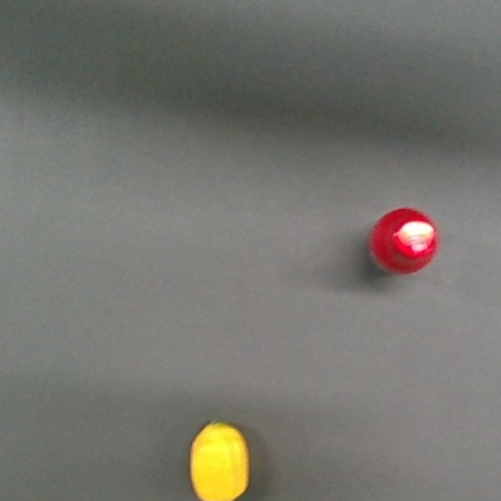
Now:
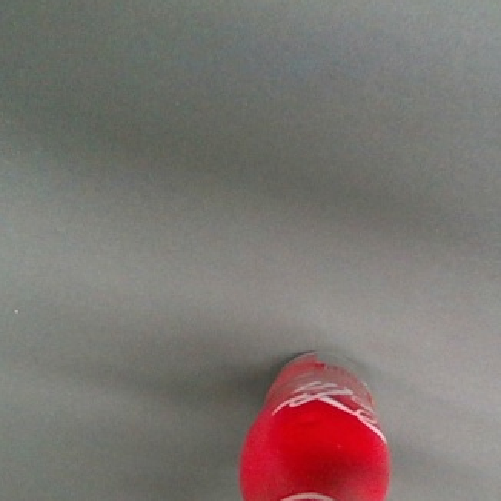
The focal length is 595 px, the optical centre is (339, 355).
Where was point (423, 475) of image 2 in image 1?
[475, 286]
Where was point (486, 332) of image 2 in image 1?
out of view
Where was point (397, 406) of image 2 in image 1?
[457, 248]
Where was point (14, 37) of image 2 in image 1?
[245, 73]
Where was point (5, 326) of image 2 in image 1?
[247, 223]
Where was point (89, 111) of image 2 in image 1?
[284, 106]
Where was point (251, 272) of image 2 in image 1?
[373, 181]
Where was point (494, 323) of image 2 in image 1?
out of view
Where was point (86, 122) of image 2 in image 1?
[283, 111]
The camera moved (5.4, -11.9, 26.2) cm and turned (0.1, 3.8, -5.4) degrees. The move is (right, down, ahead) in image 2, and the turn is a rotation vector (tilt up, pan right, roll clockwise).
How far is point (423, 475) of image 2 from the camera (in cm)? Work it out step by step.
Match in image 1: (475, 286)
Lens distortion: small
With the camera's turn undone = (475, 286) rotated by (-0.1, -3.8, 5.4) degrees = (440, 299)
Disparity in y = 299 - 475 = -176 px
Pixels from centre = 299 - 355 = -56 px
Depth = (focal length × move down - pixels from centre × move ahead) / disparity = (595 × (-11.9) - (-56) × 26.2) / (-176) = (-7080.5 - (-1467.2)) / (-176) = -5613.3 / (-176) = 31.9 cm
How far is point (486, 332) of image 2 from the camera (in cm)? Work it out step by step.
Match in image 1: out of view, so can't triangulate
Estimated depth ≈ 30.6 cm
